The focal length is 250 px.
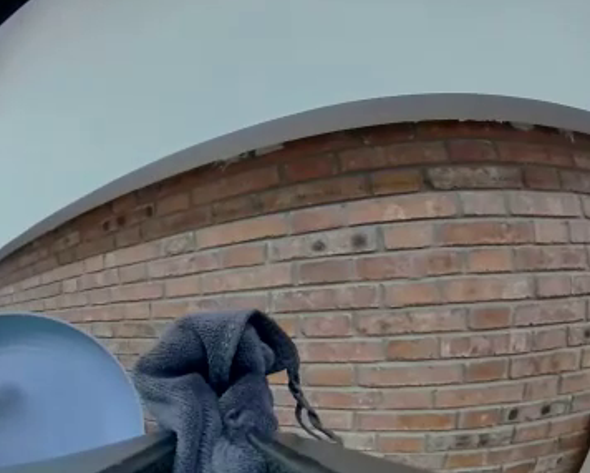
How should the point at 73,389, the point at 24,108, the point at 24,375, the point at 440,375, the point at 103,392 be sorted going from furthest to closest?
the point at 24,108
the point at 440,375
the point at 103,392
the point at 73,389
the point at 24,375

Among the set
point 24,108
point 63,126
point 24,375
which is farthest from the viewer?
point 24,108

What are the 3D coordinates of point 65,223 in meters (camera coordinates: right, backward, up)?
(-0.906, -0.757, 0.111)

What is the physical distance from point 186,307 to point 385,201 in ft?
1.89

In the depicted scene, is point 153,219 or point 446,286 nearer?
point 446,286

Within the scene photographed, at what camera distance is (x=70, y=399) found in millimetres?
160

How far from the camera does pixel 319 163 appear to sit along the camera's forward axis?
630 millimetres

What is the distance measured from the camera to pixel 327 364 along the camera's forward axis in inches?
22.23

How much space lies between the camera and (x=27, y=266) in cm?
80.9

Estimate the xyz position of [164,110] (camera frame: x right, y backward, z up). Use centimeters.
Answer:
(-28.3, -53.6, 31.6)

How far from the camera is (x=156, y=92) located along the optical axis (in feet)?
1.79

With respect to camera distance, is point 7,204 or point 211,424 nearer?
point 211,424

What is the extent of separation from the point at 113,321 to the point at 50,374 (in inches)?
26.04

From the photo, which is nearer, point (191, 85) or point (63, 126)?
point (191, 85)

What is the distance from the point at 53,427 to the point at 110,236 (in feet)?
2.39

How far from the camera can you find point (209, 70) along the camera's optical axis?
53.0 cm

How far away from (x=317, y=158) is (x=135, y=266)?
61.6cm

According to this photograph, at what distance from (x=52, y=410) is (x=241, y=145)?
599 millimetres

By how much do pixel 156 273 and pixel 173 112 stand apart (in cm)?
44.7

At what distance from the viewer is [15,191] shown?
641 mm

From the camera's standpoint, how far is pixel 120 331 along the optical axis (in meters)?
0.67

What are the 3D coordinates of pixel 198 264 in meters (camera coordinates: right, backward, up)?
(-0.260, -0.645, -0.070)

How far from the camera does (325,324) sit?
578 mm
